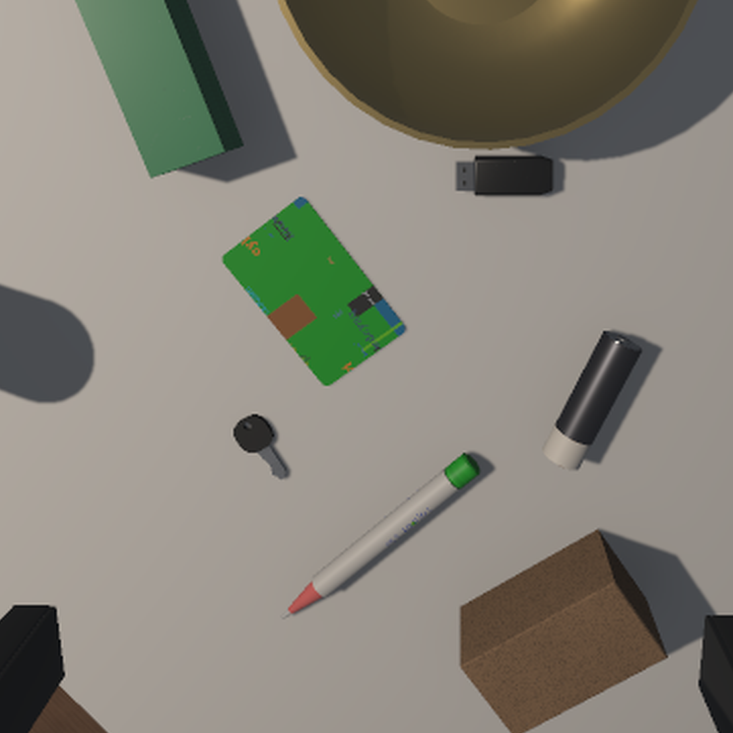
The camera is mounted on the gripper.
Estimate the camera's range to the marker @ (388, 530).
Roughly 43.7 cm.
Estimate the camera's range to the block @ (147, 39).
Roughly 34.5 cm.
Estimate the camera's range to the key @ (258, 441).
Roughly 43.8 cm.
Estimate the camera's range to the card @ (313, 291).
Roughly 41.0 cm.
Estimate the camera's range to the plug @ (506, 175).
Roughly 37.2 cm.
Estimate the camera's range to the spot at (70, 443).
Roughly 45.4 cm.
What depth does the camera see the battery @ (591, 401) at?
Roughly 39.3 cm.
